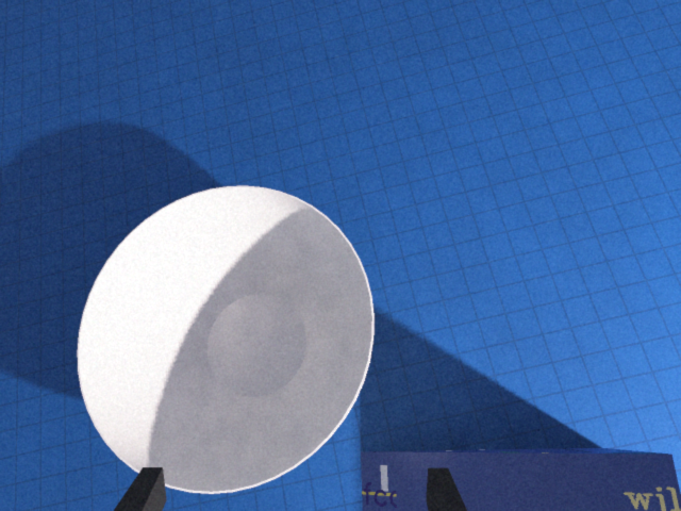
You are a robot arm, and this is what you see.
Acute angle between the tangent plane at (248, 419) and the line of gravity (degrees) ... 51
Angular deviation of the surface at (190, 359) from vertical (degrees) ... 54
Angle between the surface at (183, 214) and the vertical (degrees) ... 16
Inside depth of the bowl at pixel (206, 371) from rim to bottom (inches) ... 2.7
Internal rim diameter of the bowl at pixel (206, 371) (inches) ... 6.8
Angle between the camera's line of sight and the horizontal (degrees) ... 69
